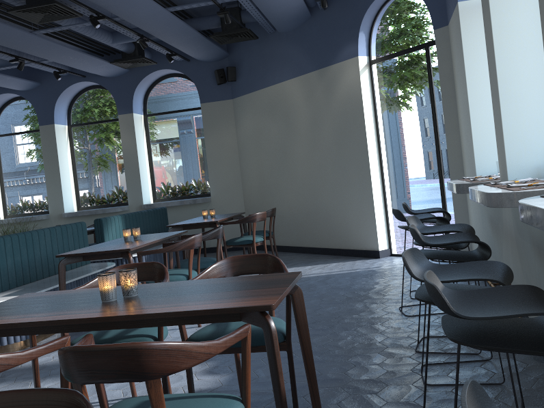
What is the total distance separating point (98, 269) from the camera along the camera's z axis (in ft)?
21.2

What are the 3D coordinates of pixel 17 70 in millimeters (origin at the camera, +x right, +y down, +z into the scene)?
(-4833, -2531, 11446)

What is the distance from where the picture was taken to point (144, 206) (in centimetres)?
1086

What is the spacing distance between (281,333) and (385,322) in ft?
6.39

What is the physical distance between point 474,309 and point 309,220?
735 cm

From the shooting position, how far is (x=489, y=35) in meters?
4.29

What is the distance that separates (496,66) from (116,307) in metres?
3.12

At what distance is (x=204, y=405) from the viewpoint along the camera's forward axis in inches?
79.6

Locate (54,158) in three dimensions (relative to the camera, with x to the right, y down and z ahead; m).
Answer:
(-4.10, -0.86, 11.41)

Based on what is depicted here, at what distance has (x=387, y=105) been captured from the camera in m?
7.87

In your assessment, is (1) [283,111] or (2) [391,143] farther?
(1) [283,111]

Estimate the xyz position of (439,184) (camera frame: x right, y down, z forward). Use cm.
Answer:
(202, -23, 729)

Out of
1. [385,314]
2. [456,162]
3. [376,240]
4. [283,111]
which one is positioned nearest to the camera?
[385,314]

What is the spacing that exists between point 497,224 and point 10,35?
6.35 meters

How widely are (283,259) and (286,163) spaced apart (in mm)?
1561

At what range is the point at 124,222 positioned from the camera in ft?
26.6

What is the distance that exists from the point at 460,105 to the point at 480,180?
6.09 ft

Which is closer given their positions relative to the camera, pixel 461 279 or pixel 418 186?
pixel 461 279

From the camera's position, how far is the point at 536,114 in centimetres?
416

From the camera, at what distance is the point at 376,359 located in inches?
151

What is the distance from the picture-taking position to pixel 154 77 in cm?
1124

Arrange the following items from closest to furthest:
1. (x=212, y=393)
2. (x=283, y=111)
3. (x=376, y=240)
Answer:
(x=212, y=393), (x=376, y=240), (x=283, y=111)

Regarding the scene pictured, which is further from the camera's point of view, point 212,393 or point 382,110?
point 382,110
